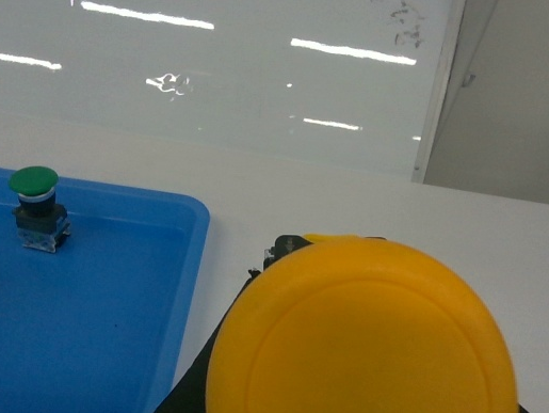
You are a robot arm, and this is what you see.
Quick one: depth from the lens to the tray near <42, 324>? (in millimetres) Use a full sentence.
The image puts the tray near <42, 324> at a depth of 348 mm.
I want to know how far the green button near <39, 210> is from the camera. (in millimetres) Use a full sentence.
From the viewpoint of this photo, the green button near <39, 210> is 377 mm away.
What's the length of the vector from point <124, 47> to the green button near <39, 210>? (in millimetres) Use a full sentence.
A string stretched from point <124, 47> to the green button near <39, 210> would measure 296 mm.
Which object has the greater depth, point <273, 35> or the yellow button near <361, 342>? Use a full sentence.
Comparing point <273, 35> with the yellow button near <361, 342>, the object at greater depth is point <273, 35>.
